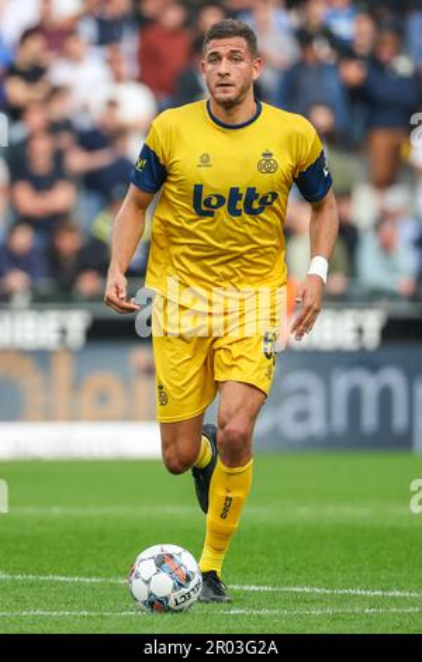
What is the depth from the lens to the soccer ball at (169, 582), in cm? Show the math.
Edges: (129, 578), (201, 578)
Real size across the view: about 31.7 cm
Size in the image = 201 - 129 = 72 px
Focal length: about 1670 px
Distance from the camera = focal length * real size / size in the image = 1670 * 31.7 / 72 = 735.3 cm
